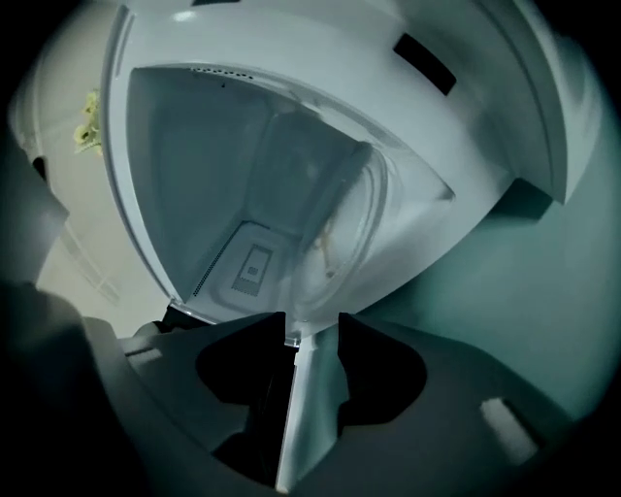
What's the depth to the surface at (322,375)? A rough figure will do.

16 centimeters

Find the difference in distance from the camera, the surface at (277,194) versus the surface at (424,307). A rough figure will do.

24 centimeters

What is the depth value of the surface at (199,302)? A rough figure will do.

20 centimeters

What's the 3D distance the surface at (316,163) to the surface at (424,307)? A rough figure will do.

30 centimeters

Checking: how far is the surface at (316,163) from my camera right now? A rough figure will do.

28 centimeters

Estimate the distance that separates the surface at (410,247) and the surface at (277,194). A rough figure will do.

31 centimeters

